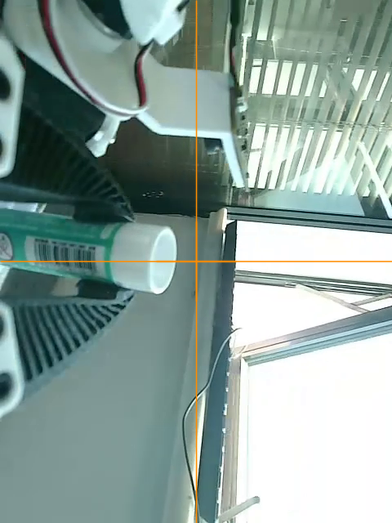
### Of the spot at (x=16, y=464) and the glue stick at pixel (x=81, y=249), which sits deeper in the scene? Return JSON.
{"value": "spot at (x=16, y=464)"}

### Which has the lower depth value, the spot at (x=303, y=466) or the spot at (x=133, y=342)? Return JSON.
{"value": "spot at (x=133, y=342)"}

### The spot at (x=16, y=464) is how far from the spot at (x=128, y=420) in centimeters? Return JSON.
{"value_cm": 12.8}

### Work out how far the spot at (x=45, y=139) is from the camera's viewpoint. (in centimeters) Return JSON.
{"value_cm": 8.3}

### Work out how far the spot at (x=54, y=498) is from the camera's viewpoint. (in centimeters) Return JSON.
{"value_cm": 38.4}

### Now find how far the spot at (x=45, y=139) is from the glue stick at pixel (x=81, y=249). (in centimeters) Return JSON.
{"value_cm": 4.1}

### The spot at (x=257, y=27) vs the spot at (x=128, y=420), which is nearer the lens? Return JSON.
{"value": "spot at (x=128, y=420)"}

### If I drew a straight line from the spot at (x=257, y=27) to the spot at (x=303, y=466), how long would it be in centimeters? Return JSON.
{"value_cm": 80.0}

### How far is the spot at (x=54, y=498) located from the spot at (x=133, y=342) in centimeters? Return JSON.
{"value_cm": 20.3}

